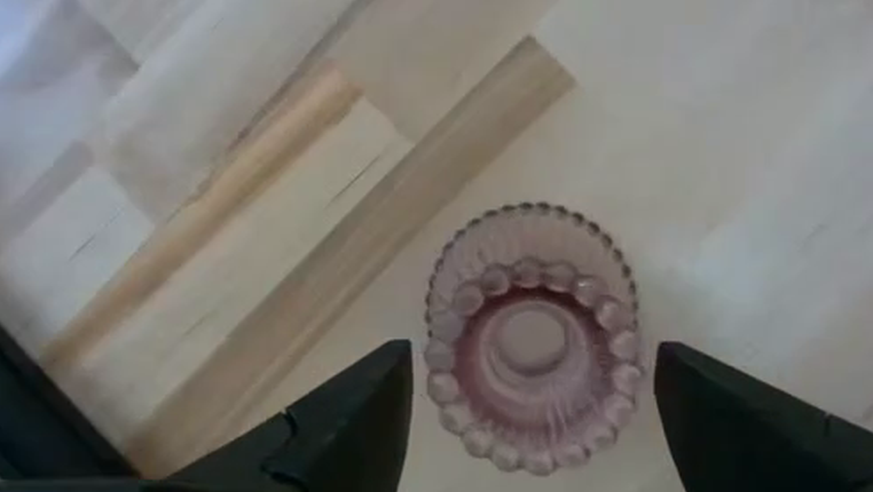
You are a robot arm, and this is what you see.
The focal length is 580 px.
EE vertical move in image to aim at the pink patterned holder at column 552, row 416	Down
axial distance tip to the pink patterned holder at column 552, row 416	0.010 metres
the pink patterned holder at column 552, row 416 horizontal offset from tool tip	Right: 0.005 metres
